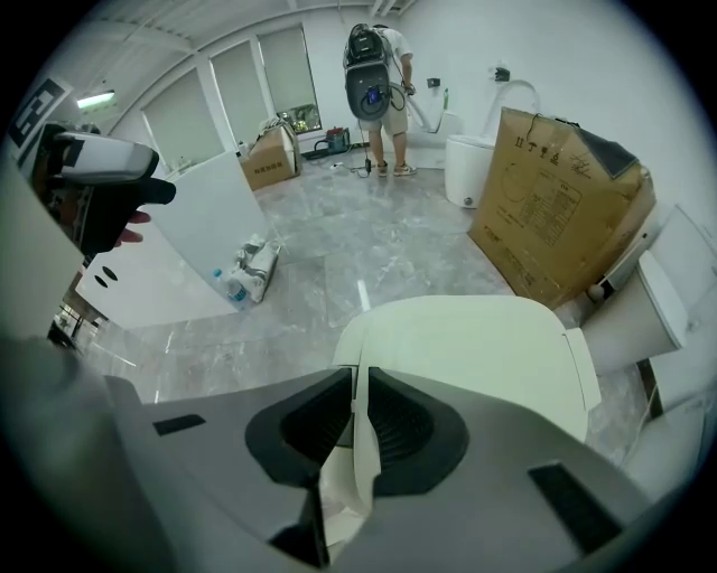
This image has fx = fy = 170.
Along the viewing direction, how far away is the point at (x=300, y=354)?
53.5 centimetres

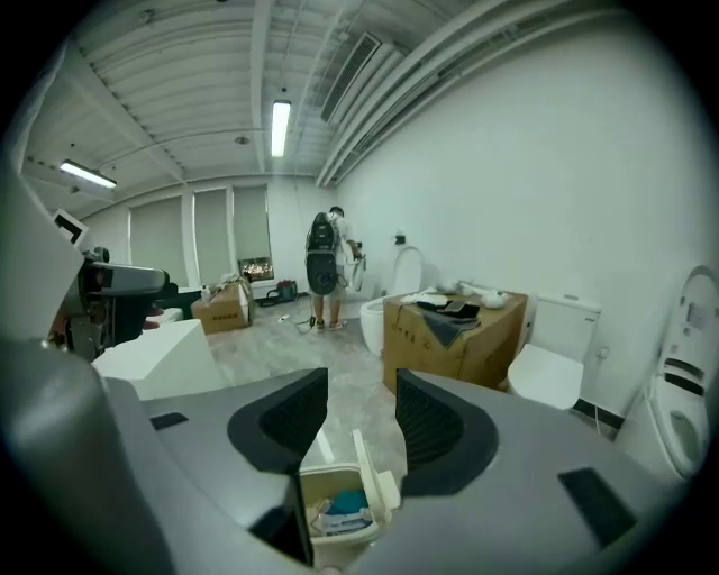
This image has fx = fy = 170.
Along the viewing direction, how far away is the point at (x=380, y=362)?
136.0 centimetres

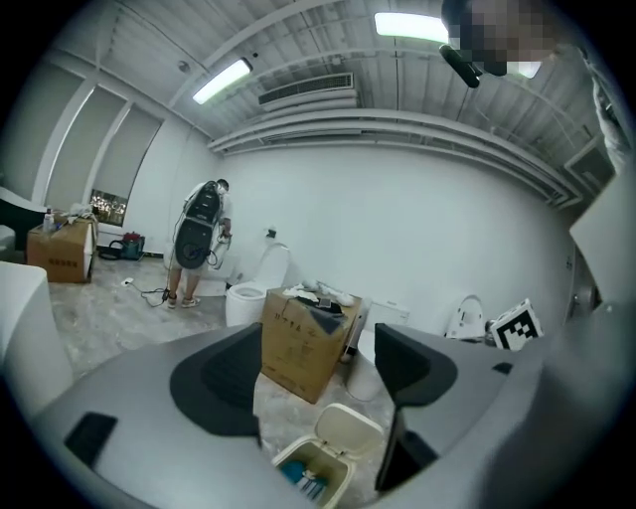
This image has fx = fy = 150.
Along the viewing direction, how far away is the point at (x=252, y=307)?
119.6 centimetres

